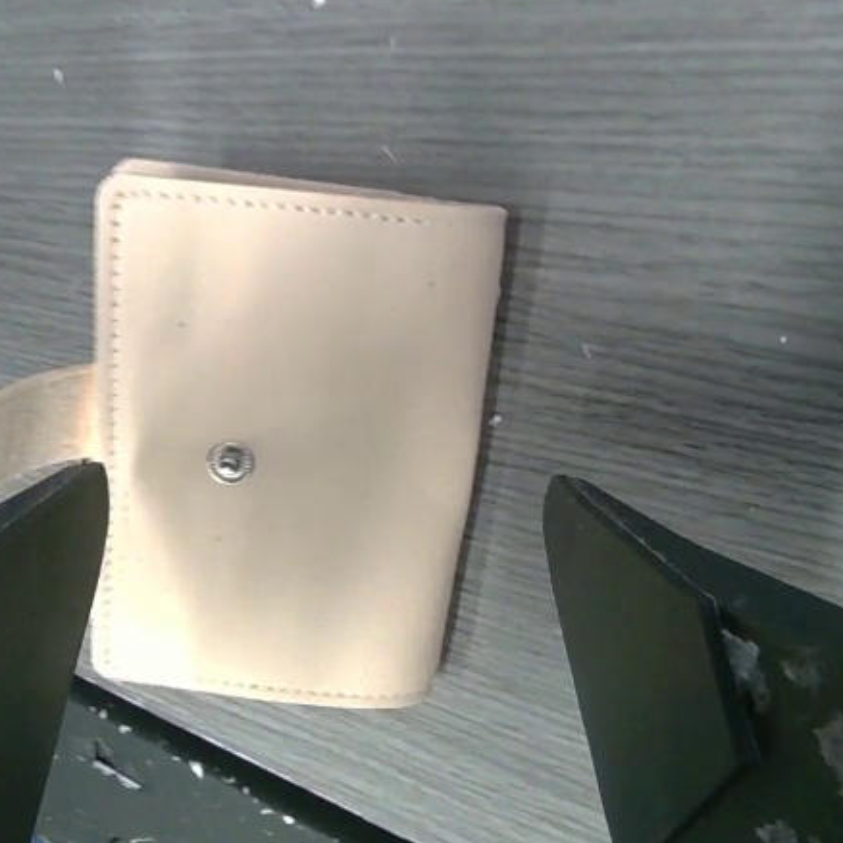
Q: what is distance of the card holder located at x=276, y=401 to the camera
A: 15.8 centimetres.
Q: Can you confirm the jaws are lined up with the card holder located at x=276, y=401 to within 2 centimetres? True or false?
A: True.
